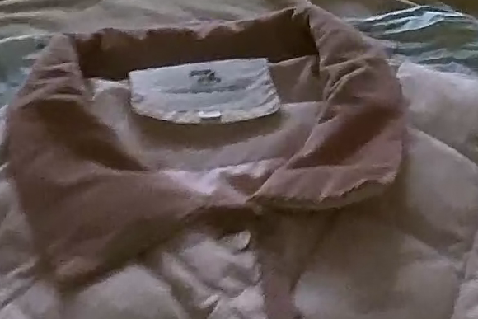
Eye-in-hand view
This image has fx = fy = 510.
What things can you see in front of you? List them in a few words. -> A quilted jacket on patterned fabric
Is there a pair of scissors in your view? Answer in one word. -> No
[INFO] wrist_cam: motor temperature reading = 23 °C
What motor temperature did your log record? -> The log recorded a motor temperature of 23 °C.
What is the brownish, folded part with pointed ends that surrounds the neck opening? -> A collar
